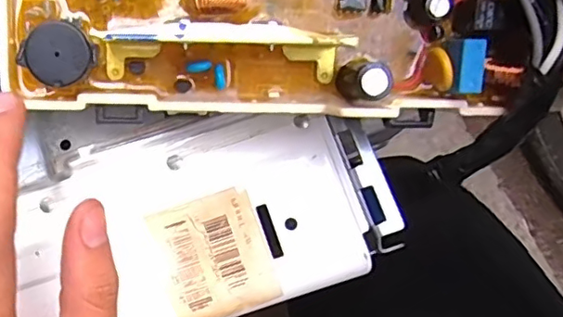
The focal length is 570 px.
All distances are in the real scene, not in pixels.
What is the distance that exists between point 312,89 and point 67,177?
0.105m

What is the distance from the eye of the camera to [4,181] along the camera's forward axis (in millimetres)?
155

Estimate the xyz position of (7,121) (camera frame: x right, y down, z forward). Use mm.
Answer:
(-83, -11, 161)

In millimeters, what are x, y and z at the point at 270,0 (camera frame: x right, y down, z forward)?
(-5, -55, 203)

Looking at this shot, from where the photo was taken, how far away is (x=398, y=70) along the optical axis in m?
0.213

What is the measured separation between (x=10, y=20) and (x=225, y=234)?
0.115 metres

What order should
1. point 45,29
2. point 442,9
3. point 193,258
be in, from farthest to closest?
point 193,258 → point 442,9 → point 45,29

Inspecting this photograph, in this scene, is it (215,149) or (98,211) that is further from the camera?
(215,149)

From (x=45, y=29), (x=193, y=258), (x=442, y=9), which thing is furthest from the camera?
(x=193, y=258)

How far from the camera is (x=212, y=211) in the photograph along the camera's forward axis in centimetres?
23.0

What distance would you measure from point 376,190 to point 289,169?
0.037 m

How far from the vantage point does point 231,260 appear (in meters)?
0.228

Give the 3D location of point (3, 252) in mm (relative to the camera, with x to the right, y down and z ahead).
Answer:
(-80, 27, 152)

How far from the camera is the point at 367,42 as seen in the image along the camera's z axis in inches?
8.34

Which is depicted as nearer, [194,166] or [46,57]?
[46,57]

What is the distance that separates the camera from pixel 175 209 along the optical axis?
0.747 feet

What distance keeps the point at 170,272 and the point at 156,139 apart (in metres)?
0.055

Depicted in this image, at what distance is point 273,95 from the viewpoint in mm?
206

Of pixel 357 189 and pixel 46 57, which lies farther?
pixel 357 189

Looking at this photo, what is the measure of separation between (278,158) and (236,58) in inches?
2.01

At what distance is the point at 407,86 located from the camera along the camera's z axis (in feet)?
0.699

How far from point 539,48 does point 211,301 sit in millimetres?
144

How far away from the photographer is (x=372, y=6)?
210mm
